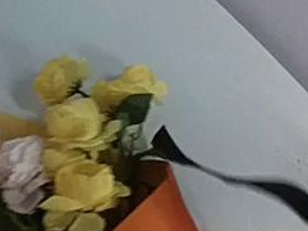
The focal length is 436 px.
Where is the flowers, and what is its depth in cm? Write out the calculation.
Location: (35, 171)
Endpoints: (15, 138), (25, 213)
Span in the image = √((25 − 15)² + (213 − 138)²) = 76 px
True span ≈ 6.0 cm
Distance = focal length × true span ÷ span in the image = 436 × 6.0 ÷ 76 = 34.4 cm
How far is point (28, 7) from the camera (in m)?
0.55
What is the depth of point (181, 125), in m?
0.50
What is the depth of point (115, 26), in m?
0.59
